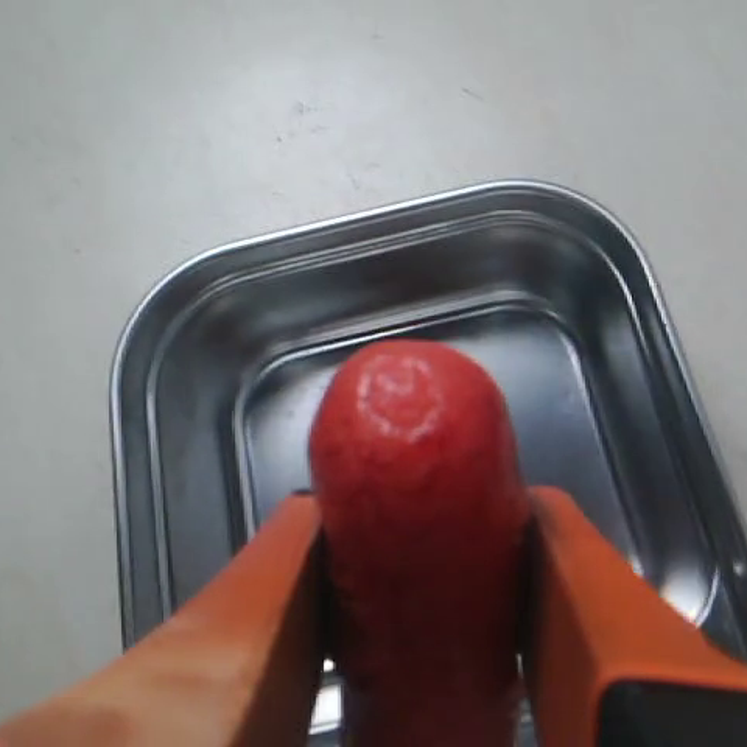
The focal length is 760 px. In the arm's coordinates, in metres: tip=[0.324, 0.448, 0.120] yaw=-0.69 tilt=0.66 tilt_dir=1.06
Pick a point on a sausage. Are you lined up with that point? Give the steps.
Sausage: pixel (411, 467)
Spot straight below the gripper: (476, 557)
Offset right in the image ≈ 0.003 m
Offset up in the image ≈ 0.007 m
Image right, in the arm's axes = (cos(yaw), sin(yaw)) = (cos(-0.69), sin(-0.69)) = (0.771, -0.637)
Image up, in the arm's axes = (-sin(yaw), cos(yaw)) = (0.637, 0.771)
Move = offset right × image right + offset up × image up = 0.003 × (0.771, -0.637) + 0.007 × (0.637, 0.771) = (0.007, 0.003) m
Goal = tip + move = (0.324, 0.448) + (0.007, 0.003) = (0.331, 0.451) m
Distance to move = √(0.007² + 0.003²) = 0.008 m
Lined up (within 0.02 m)? 0.008 < 0.02, so yes
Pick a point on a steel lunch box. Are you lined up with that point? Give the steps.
Steel lunch box: pixel (185, 391)
Spot straight below the gripper: (476, 557)
Offset right in the image ≈ -0.084 m
Offset up in the image ≈ 0.047 m
Image right, in the arm's axes = (cos(yaw), sin(yaw)) = (cos(-0.69), sin(-0.69)) = (0.771, -0.637)
Image up, in the arm's axes = (-sin(yaw), cos(yaw)) = (0.637, 0.771)
Move = offset right × image right + offset up × image up = -0.084 × (0.771, -0.637) + 0.047 × (0.637, 0.771) = (-0.035, 0.090) m
Goal = tip + move = (0.324, 0.448) + (-0.035, 0.090) = (0.289, 0.538) m
Distance to move = √((-0.035)² + 0.090²) = 0.097 m
Lined up (within 0.02 m)? 0.097 ≥ 0.02, so no
